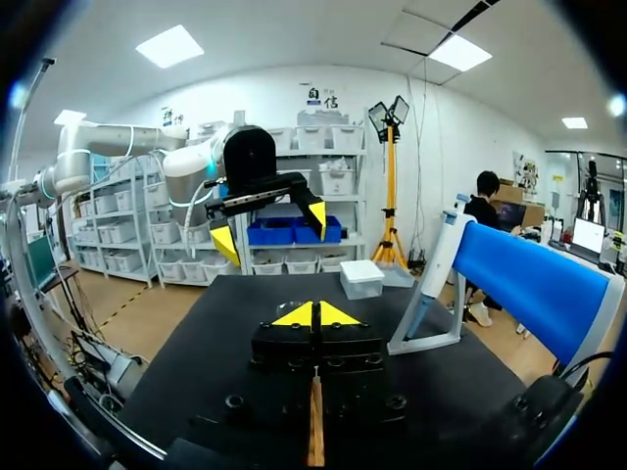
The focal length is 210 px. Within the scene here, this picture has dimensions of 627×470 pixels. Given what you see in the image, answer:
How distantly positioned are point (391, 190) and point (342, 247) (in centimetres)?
85.5

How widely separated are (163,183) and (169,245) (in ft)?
2.143

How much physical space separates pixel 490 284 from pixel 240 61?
9.067 ft

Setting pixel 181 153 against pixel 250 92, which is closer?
pixel 181 153

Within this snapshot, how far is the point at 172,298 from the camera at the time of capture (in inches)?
67.60

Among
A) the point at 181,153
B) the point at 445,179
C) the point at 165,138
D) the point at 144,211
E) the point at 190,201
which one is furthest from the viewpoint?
the point at 445,179

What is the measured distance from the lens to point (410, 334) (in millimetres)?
267

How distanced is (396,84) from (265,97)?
5.508 feet

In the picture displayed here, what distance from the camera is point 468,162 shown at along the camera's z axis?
2.374 meters

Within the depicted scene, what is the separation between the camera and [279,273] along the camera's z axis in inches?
76.39

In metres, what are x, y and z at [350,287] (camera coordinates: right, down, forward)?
(0.088, 0.156, 0.535)

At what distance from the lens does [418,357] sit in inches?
11.85

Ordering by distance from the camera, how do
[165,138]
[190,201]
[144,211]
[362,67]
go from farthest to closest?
[362,67]
[144,211]
[165,138]
[190,201]

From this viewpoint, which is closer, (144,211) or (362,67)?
(144,211)

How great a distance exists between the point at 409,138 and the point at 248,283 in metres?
2.516

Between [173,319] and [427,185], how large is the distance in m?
3.216

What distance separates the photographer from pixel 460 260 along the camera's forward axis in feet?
0.735

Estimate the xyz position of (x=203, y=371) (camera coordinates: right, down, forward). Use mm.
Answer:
(-211, 264, 271)

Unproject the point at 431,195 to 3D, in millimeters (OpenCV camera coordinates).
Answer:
(1513, -450, 2427)

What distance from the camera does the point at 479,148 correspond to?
233.5 cm

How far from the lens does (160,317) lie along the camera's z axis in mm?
1370

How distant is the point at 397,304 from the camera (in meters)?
0.495

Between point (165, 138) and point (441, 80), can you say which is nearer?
point (165, 138)
